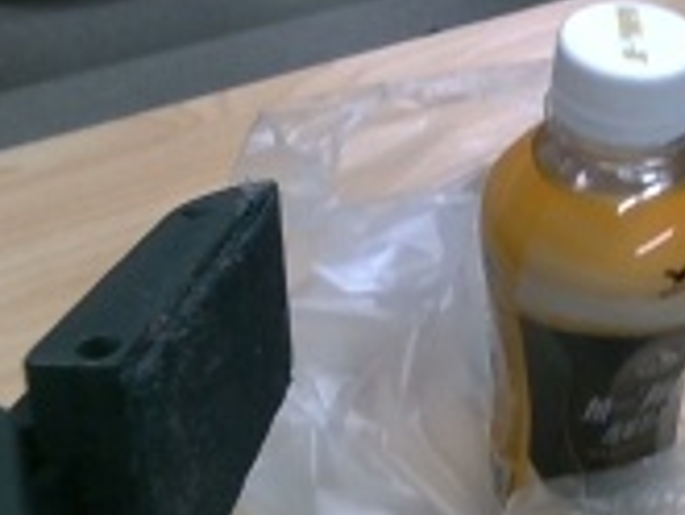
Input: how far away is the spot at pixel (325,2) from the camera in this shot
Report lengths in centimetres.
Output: Looks like 174.0 centimeters.
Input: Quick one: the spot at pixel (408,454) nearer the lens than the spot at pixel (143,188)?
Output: yes
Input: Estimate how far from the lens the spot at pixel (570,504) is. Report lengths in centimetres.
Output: It's roughly 18.8 centimeters from the lens.
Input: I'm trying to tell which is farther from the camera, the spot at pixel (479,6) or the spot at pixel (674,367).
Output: I'd go with the spot at pixel (479,6).
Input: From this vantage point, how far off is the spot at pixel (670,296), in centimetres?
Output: Approximately 17.8 centimeters.
